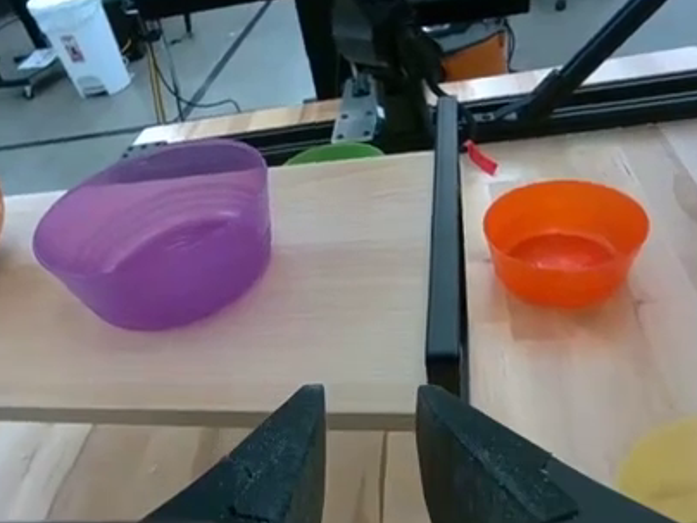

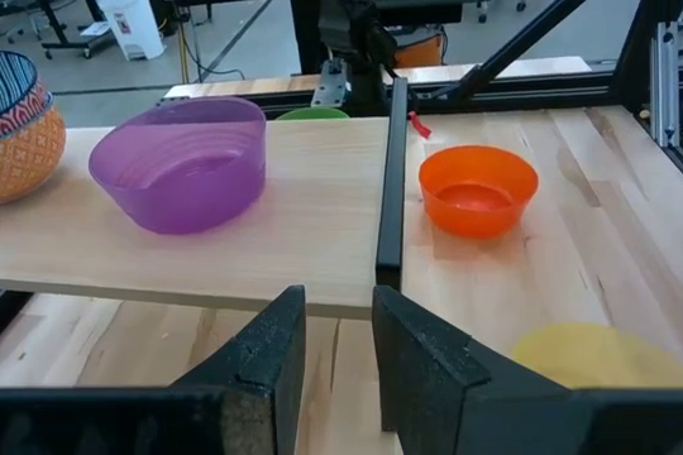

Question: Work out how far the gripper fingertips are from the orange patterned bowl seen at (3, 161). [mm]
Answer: 286 mm.

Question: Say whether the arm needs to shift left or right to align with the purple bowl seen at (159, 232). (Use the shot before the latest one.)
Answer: Left.

